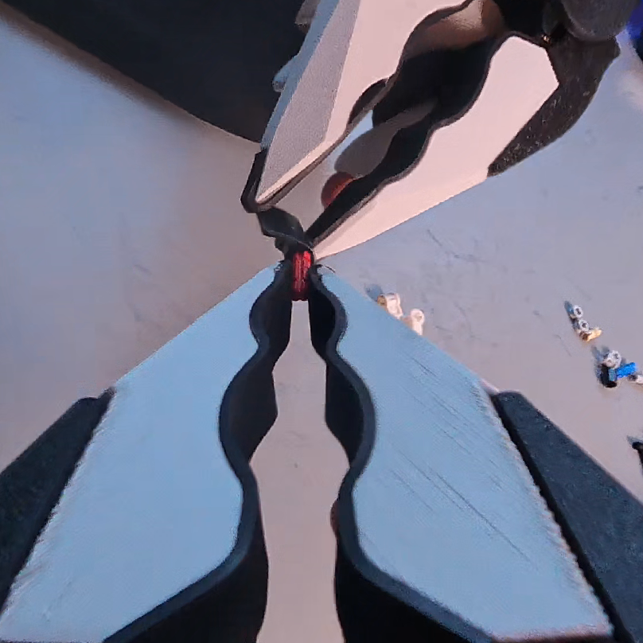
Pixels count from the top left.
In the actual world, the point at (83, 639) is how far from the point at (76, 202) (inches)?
7.7
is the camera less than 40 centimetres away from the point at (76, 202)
Yes
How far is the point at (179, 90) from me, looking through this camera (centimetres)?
26.8
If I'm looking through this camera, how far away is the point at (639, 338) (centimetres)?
39.0
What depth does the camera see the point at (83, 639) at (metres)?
0.062
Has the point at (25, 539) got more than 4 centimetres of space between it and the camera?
Yes
